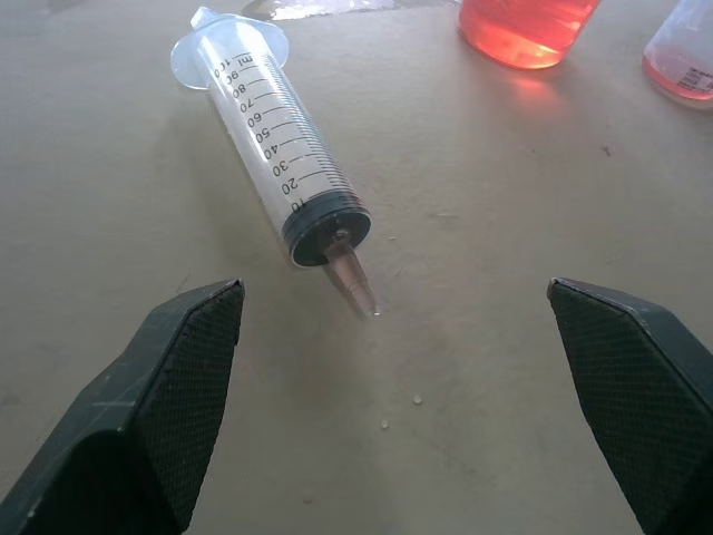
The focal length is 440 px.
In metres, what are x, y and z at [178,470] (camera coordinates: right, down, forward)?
(-0.027, 0.030, 0.066)

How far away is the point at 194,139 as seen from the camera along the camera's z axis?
212mm

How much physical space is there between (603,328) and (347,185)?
108mm

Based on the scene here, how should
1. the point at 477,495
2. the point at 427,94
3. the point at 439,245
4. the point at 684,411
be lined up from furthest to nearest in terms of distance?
the point at 427,94 → the point at 439,245 → the point at 477,495 → the point at 684,411

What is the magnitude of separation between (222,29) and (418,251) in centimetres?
14.1

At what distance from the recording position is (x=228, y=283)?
9.5 centimetres

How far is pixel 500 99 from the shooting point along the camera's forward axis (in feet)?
0.911

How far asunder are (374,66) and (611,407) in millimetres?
248

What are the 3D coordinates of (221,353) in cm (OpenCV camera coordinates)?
(-2.7, 1.6, 8.6)

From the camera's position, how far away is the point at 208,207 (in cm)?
19.0

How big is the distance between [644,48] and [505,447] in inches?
14.40

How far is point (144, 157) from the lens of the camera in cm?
20.0

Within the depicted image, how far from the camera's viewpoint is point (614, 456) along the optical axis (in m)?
0.076

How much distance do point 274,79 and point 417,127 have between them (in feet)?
0.285

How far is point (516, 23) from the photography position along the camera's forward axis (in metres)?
0.284

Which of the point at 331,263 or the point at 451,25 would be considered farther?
the point at 451,25

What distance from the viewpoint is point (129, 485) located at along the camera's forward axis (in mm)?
58

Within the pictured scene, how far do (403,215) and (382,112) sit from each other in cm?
7.6

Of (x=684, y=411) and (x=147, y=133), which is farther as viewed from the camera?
(x=147, y=133)

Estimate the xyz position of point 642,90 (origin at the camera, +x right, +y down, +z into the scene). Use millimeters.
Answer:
(206, -132, 316)

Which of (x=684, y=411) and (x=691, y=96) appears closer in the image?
(x=684, y=411)

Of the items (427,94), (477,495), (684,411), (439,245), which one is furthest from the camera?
(427,94)

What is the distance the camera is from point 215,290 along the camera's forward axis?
0.089m
